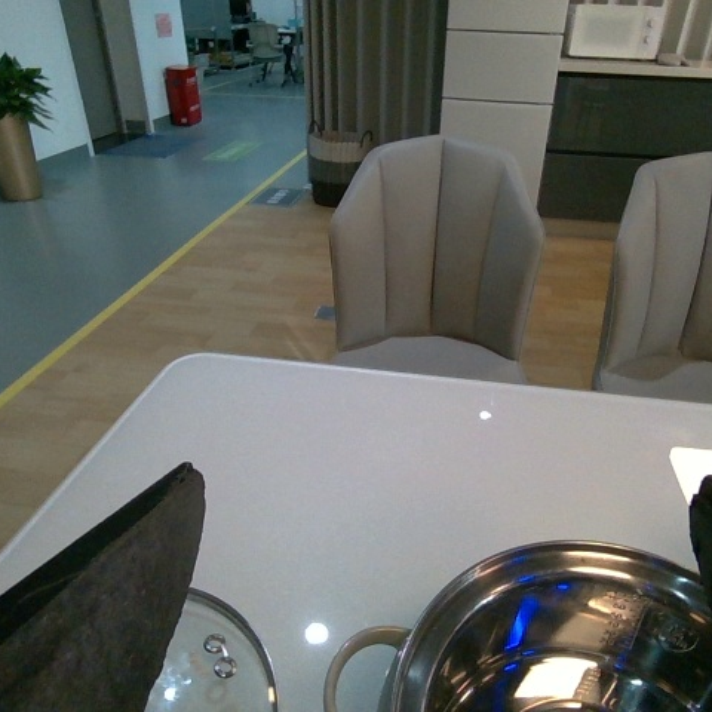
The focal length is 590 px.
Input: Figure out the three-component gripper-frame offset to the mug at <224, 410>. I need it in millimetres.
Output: This photo doesn't show any mug.
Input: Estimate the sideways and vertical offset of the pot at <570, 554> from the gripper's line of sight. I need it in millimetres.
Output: Right: 104 mm, then down: 217 mm.
